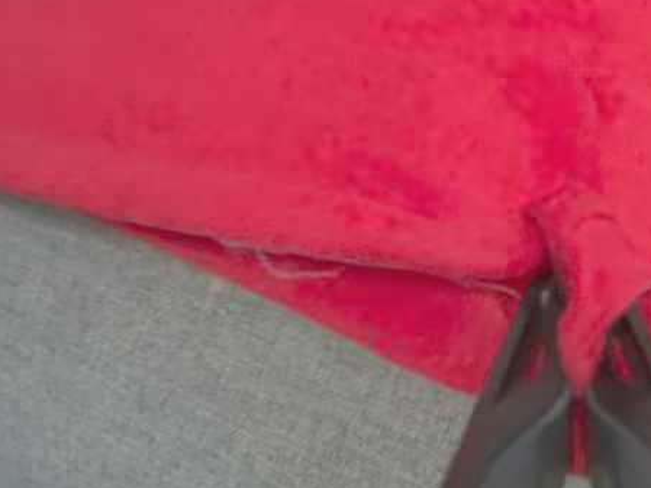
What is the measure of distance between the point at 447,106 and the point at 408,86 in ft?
0.035

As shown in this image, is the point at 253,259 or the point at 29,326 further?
the point at 29,326

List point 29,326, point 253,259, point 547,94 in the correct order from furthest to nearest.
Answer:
point 29,326 > point 253,259 > point 547,94

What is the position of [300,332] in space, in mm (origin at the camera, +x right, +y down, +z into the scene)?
(-4, 19, 160)

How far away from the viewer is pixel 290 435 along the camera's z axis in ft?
0.517

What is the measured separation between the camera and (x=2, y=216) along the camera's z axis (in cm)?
20.7

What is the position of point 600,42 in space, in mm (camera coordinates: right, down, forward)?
(53, -41, 134)

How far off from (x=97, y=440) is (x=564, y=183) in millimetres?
121

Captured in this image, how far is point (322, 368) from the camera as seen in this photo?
156 millimetres

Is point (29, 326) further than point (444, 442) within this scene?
Yes

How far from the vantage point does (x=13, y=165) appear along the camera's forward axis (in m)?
0.199

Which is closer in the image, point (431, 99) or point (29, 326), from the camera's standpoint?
point (431, 99)

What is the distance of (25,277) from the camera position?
200 mm

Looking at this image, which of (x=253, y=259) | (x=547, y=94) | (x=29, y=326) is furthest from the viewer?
(x=29, y=326)

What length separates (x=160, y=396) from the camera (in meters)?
0.176

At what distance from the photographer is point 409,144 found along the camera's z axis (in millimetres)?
149

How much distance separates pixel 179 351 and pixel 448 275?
6.8cm

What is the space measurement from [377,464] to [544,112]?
78 millimetres

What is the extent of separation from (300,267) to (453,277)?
35mm

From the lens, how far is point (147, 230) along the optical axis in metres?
0.180

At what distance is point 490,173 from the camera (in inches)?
5.44

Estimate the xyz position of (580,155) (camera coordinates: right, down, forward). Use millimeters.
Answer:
(47, -17, 130)

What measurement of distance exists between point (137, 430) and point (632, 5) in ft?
0.465
